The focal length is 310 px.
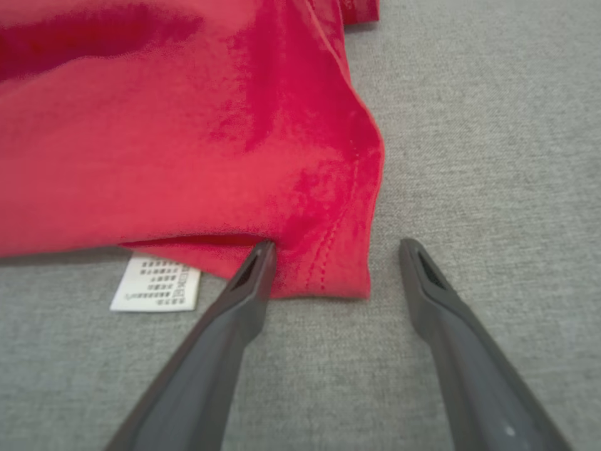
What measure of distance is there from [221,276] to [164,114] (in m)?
0.075

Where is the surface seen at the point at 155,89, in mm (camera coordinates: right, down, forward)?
(-61, -57, 134)

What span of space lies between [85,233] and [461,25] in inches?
8.04

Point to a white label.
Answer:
(156, 282)

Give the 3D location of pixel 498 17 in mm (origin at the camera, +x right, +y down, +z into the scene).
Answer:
(112, -117, 162)

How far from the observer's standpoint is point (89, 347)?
10.1cm

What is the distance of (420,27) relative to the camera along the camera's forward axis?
16.5 centimetres

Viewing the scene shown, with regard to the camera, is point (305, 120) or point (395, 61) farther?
point (395, 61)

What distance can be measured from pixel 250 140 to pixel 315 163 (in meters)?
0.029

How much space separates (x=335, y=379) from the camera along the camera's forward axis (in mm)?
84

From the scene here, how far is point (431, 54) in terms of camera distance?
0.488 ft

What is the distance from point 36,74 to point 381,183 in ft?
0.535

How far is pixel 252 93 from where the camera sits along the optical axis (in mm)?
129

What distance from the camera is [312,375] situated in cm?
8.6

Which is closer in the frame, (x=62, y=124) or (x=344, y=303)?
(x=344, y=303)

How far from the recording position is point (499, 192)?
0.102m

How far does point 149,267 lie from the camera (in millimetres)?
110

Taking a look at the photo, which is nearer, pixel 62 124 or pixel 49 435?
pixel 49 435
